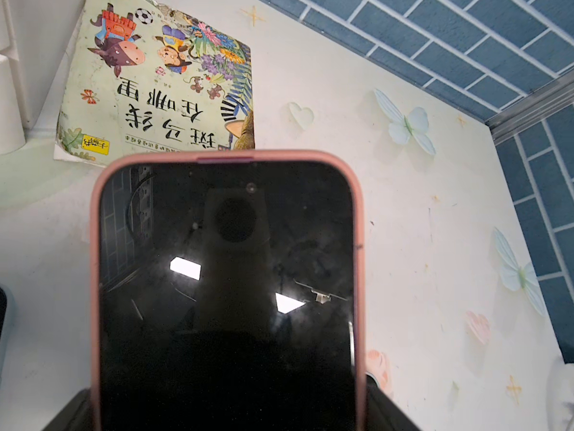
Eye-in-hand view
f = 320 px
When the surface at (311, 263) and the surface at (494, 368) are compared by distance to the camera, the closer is the surface at (311, 263).
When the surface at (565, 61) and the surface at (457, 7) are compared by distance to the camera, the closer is the surface at (457, 7).
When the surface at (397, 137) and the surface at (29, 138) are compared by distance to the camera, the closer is the surface at (29, 138).
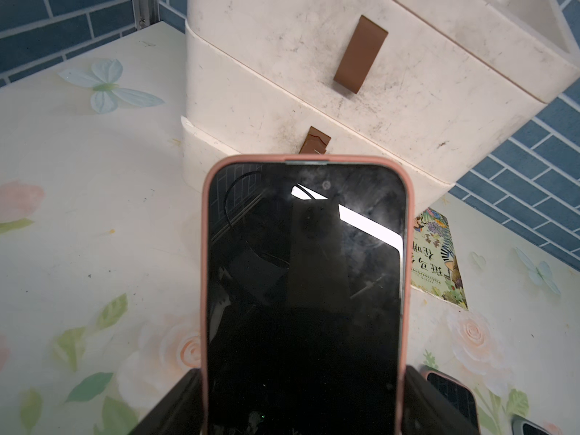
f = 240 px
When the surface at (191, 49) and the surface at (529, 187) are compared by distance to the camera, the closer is the surface at (191, 49).
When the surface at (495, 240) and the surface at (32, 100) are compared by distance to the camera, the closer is the surface at (32, 100).
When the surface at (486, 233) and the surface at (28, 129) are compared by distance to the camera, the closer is the surface at (28, 129).
